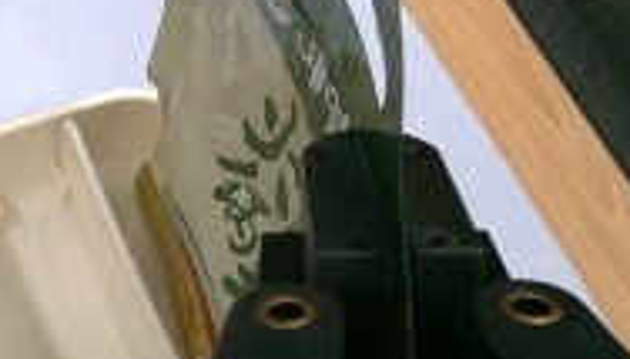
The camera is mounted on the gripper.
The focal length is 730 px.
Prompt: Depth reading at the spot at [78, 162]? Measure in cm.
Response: 21.5

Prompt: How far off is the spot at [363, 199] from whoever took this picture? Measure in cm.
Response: 9.0

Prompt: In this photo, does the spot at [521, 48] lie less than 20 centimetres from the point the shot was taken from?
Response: no

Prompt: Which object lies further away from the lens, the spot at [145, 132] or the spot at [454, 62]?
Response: spot at [454, 62]

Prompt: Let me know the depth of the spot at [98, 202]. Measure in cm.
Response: 21.5

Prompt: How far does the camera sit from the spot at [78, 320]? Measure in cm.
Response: 23.6

